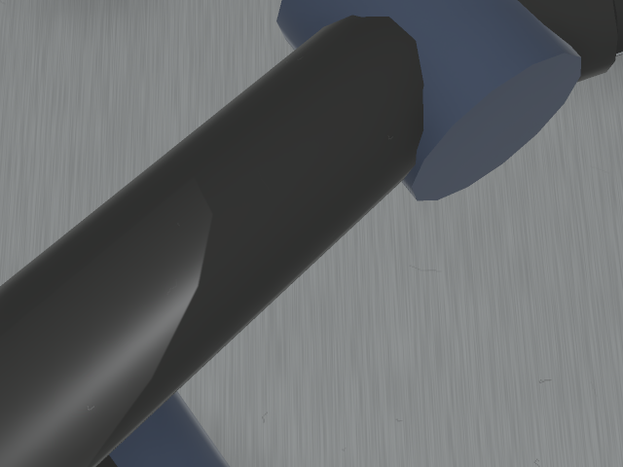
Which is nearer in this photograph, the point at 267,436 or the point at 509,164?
the point at 267,436

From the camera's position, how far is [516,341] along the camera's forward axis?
743 millimetres

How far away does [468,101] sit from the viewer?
512 millimetres

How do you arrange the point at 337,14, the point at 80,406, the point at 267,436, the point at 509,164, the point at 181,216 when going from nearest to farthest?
the point at 80,406, the point at 181,216, the point at 337,14, the point at 267,436, the point at 509,164

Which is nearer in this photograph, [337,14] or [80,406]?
[80,406]

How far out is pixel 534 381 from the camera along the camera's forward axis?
0.734 meters

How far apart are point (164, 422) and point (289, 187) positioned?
4.02 inches

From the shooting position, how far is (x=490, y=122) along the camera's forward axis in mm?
537

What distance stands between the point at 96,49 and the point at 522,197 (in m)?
0.268

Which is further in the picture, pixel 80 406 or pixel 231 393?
pixel 231 393

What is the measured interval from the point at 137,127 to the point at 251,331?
14.3 cm

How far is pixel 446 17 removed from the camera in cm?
52.2

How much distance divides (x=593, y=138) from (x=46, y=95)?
0.323 m

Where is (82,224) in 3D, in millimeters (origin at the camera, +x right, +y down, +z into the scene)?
(-80, -3, 472)

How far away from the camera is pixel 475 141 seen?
54.5 cm

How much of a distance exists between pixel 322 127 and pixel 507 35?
8.4 centimetres

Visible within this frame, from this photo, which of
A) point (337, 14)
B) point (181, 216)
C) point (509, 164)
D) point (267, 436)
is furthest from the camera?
point (509, 164)

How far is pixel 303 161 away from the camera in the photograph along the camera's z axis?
0.486 meters

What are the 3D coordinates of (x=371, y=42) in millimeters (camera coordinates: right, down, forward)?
(23, -73, 519)

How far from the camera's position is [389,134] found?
0.509 m

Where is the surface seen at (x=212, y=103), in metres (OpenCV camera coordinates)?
(-0.058, -0.077, 0.800)

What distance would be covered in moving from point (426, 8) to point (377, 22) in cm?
2.0

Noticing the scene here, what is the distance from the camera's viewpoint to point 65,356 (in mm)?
428
